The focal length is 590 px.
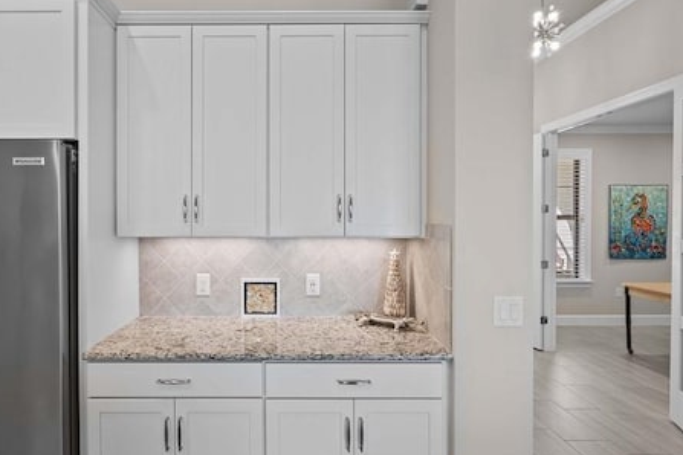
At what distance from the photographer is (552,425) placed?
14.4ft

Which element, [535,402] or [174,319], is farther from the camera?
[535,402]

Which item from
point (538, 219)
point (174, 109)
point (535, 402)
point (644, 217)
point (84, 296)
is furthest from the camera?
point (644, 217)

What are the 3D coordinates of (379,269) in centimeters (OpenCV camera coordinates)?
(21, 23, 329)

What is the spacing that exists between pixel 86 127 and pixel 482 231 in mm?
1702

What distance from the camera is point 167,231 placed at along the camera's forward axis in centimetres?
279

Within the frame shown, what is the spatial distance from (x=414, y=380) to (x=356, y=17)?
1712mm

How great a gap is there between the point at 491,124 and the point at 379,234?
0.76 m

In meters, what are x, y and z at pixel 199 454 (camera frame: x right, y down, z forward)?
(-0.60, 0.96, 2.41)

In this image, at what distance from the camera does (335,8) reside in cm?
329

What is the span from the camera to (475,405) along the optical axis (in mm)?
2458

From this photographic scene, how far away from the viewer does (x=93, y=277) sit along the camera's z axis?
2458 millimetres

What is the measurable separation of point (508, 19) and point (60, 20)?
184 centimetres

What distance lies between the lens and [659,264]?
8.76 meters

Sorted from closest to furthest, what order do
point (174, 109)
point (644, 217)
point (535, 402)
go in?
point (174, 109) → point (535, 402) → point (644, 217)

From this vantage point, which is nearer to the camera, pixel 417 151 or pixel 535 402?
pixel 417 151

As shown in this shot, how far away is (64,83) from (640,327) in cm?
843

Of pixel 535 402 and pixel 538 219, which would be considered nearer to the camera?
pixel 535 402

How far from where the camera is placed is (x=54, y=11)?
2354mm

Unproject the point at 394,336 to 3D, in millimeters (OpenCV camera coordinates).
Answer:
(245, 512, 2772)

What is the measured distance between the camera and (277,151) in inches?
112

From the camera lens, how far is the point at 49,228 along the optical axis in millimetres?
2219

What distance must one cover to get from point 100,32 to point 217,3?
2.89ft
